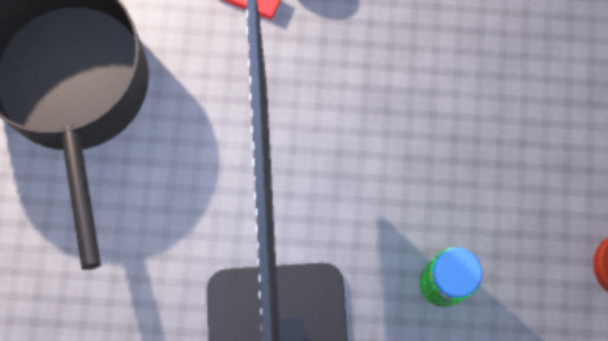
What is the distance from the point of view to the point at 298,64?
4.623ft

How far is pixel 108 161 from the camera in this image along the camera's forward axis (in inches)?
54.45

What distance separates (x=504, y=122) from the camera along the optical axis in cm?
139.5

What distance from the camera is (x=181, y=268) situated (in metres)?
1.357

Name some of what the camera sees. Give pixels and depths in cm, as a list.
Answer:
- monitor [239,329]: 133.3 cm
- pot [61,73]: 140.1 cm
- jar [451,277]: 121.9 cm

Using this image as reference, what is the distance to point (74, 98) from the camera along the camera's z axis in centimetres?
139.4

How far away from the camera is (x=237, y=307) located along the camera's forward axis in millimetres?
1338

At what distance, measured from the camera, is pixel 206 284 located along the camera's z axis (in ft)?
4.441
